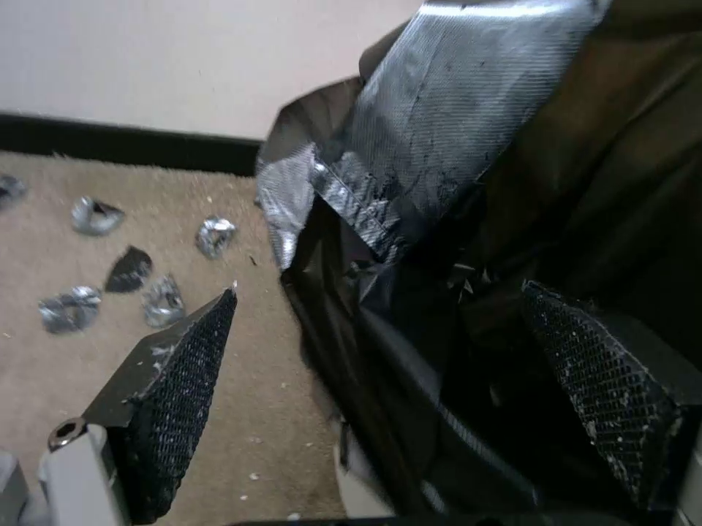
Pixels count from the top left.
Seen from the camera, which is farther off, the spot at pixel <213, 258> or the spot at pixel <303, 469>?
A: the spot at pixel <213, 258>
B: the spot at pixel <303, 469>
A
Depth of the spot at pixel <33, 319> from the viewer?
A: 176.5 cm
B: 109.5 cm
C: 67.9 cm
D: 42.1 cm
D
Need to know the nearer one: the spot at pixel <176, 167> or the spot at pixel <69, 342>.
A: the spot at pixel <176, 167>
B: the spot at pixel <69, 342>
B
Give the depth of the spot at pixel <101, 310> relative to the camera.
A: 180.4 cm
B: 44.0 cm
C: 21.7 cm
D: 89.1 cm
B
If I drew a straight line from the spot at pixel <129, 318> to the spot at pixel <213, 258>, how long would it be?
A: 17.2 cm
B: 8.1 cm
C: 25.1 cm
D: 11.8 cm
D
Would the spot at pixel <129, 318> be more than 100 cm from the camera in this shot?
A: Yes
B: No
B
Please compute the straight-line distance between the spot at pixel <176, 167> and the spot at pixel <303, 469>.
A: 41.9 cm
B: 29.3 cm
A
